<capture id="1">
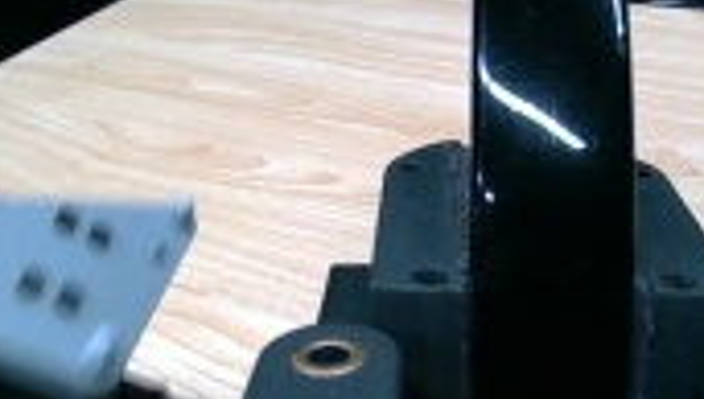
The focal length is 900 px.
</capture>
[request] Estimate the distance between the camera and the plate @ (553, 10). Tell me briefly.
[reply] It's roughly 3.0 inches from the lens.
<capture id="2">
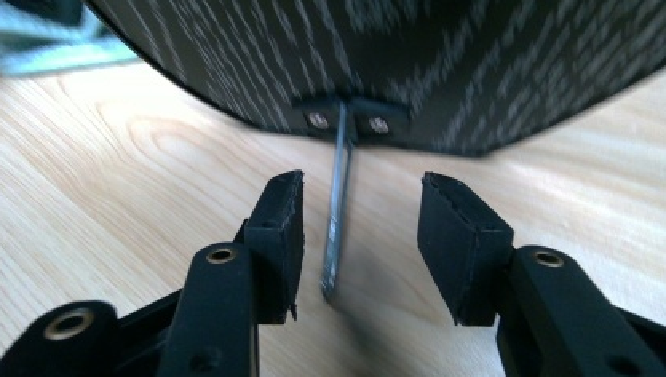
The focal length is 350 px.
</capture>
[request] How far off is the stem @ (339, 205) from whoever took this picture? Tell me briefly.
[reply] Looks like 5.4 inches.
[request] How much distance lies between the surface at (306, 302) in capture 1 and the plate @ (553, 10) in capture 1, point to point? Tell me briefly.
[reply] Estimated: 12.1 inches.
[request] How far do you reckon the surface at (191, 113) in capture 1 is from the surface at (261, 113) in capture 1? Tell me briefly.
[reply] approx 1.8 inches
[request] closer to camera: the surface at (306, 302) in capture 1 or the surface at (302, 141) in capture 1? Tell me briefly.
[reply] That's the surface at (306, 302) in capture 1.
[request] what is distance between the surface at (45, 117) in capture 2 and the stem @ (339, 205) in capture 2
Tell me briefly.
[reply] The distance is about 6.8 inches.
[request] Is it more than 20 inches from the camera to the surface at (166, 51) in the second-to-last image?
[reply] Yes
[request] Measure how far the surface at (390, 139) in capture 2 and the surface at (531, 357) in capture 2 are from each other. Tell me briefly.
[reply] Roughly 4.0 inches.
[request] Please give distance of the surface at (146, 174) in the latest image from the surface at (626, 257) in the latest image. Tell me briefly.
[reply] The distance is about 7.6 inches.
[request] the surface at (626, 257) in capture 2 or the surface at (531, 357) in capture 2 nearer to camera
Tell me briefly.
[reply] Looks like the surface at (531, 357) in capture 2.
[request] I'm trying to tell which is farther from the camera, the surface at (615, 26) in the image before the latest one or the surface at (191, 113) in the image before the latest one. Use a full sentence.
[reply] I think the surface at (191, 113) in the image before the latest one.
